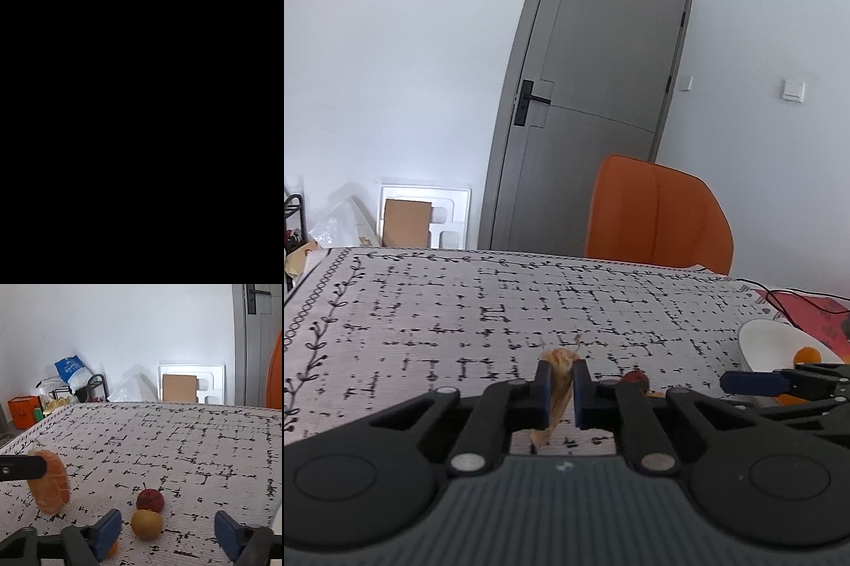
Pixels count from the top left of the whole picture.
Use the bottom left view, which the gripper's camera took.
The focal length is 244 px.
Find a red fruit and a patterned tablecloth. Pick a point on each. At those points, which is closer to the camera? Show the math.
Red fruit: at (150, 499), depth ≈ 21.1 cm
Patterned tablecloth: at (225, 449), depth ≈ 29.5 cm
Compare the depths: 21.1 < 29.5
Answer: red fruit
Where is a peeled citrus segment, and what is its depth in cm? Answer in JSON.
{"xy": [50, 482], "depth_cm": 18.6}
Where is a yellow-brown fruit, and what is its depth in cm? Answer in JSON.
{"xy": [147, 523], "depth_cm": 18.5}
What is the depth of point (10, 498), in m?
0.248
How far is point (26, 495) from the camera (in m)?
0.252
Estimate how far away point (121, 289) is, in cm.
139.5
